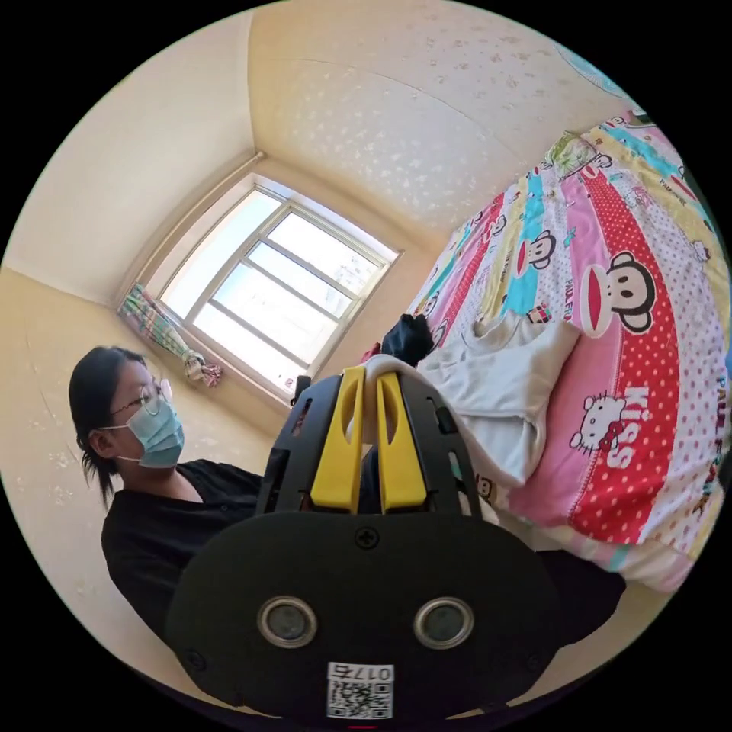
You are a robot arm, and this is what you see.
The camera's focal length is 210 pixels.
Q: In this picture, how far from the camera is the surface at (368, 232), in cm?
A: 184.7 centimeters
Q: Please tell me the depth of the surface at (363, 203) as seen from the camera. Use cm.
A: 182.5 centimeters
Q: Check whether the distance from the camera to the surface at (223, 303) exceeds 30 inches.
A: yes
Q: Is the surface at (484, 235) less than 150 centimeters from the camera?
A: yes
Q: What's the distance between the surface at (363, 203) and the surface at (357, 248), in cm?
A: 49.2 centimeters
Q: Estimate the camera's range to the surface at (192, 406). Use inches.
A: 51.7 inches
